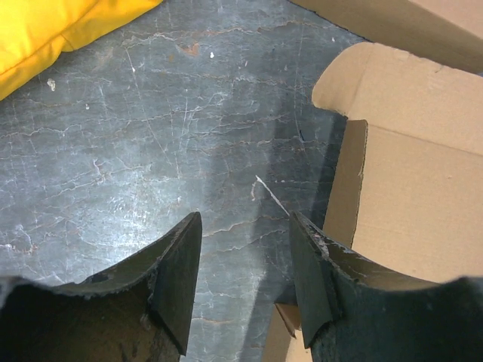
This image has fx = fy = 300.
Input: If the box located at (406, 199) must leave the photo by the nearest side, which way does it travel, left or right?
a. left
b. right
Output: b
Input: A crop window starts centred on the image; to move it farther from the box located at (406, 199), should it slide left or right?
a. right
b. left
Output: b
Input: Suppose the arm on whichever side of the frame is closer handles the cardboard located at (440, 30). Is that the right-side arm?
a. no
b. yes
Output: b
Input: Would the horizontal pixel coordinate of the centre be larger than that of the cardboard located at (440, 30)?
a. no
b. yes
Output: a
